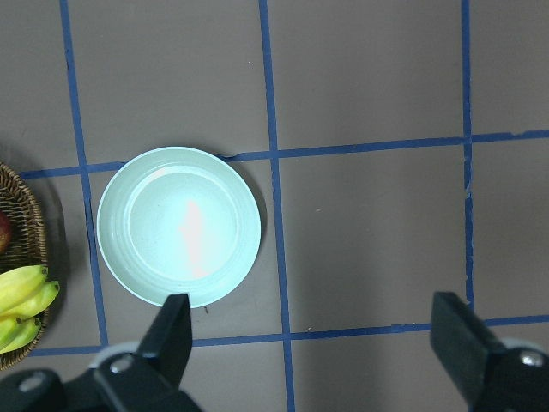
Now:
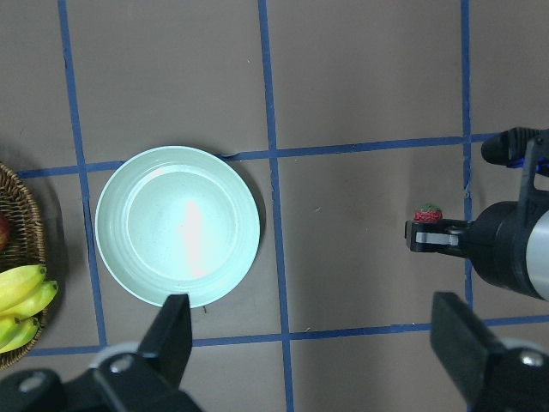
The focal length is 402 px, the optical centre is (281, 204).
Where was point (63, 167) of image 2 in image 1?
[65, 168]
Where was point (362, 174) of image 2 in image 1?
[362, 175]
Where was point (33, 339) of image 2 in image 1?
[34, 339]
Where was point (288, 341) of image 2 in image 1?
[289, 341]
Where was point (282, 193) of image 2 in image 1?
[283, 194]
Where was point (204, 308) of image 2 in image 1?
[205, 308]
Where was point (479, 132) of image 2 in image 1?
[480, 133]
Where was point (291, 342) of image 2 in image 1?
[292, 342]
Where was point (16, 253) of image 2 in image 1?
[18, 253]
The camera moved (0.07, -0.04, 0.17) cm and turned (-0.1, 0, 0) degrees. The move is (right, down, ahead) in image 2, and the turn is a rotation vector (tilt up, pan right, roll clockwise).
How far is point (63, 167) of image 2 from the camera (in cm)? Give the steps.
Same point in image 1: (65, 168)
Lens distortion: small
With the camera's turn undone = (65, 168) rotated by (0.1, 0, 0) degrees = (65, 167)
Shift in x = 65 - 63 = 2 px, too small to triangulate
Estimated depth ≈ 49.7 cm
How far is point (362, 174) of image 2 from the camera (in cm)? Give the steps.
Same point in image 1: (362, 175)
Lens distortion: small
With the camera's turn undone = (362, 175) rotated by (0.1, 0, 0) degrees = (362, 174)
Shift in x = 362 - 362 = 0 px, too small to triangulate
Estimated depth ≈ 49.6 cm
